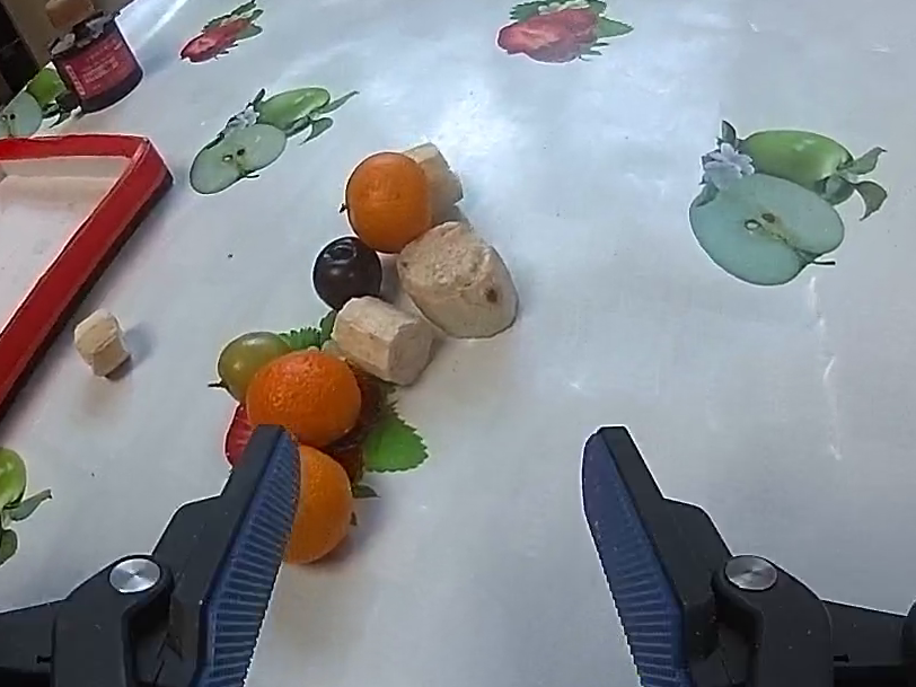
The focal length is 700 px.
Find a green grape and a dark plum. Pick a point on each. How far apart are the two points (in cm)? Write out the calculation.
Green grape: pixel (252, 357), depth ≈ 23.0 cm
Dark plum: pixel (348, 269), depth ≈ 24.7 cm
Gap across the image ≈ 4.3 cm
Depth gap = 24.7 − 23.0 = 1.7 cm
Straight-line distance = √(gap across the image² + depth gap²) = √(4.3² + 1.7²) = 4.6 cm
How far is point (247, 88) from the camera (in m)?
0.418
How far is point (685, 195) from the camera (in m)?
0.260
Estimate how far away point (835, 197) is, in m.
0.240
